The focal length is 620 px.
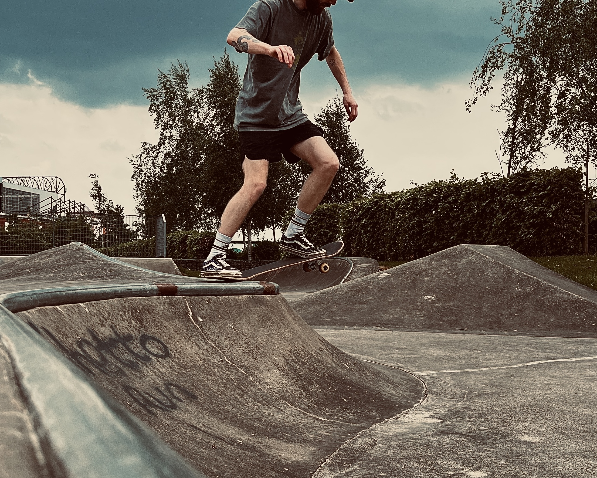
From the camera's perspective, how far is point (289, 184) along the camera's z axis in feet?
100

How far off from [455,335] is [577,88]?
2218 centimetres

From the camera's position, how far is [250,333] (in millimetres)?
2664

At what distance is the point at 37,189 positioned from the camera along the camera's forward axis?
59039 mm

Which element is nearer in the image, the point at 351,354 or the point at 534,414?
the point at 534,414

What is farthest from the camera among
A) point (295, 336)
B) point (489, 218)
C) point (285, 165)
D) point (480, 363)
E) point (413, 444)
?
point (285, 165)

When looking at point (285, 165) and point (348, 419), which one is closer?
point (348, 419)

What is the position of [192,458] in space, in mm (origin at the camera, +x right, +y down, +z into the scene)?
(-254, 524, 1457)

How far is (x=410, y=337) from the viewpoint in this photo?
5194 millimetres

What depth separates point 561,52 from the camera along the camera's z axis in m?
22.1

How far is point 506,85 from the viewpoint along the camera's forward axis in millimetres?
22145

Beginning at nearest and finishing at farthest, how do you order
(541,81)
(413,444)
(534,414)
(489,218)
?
(413,444), (534,414), (489,218), (541,81)

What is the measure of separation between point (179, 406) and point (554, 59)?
2232cm

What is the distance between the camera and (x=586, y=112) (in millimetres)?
24439

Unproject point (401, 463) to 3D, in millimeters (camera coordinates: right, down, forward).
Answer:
(300, 652, 1775)

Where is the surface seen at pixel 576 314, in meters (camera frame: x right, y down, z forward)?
(2.70, 0.74, 6.00)

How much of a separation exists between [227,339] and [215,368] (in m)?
0.29

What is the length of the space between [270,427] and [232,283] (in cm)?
110

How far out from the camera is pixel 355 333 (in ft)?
18.0

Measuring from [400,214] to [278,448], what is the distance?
14957mm

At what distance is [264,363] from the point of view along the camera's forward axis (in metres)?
2.49

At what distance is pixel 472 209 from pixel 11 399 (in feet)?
49.0

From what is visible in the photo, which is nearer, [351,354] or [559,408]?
[559,408]
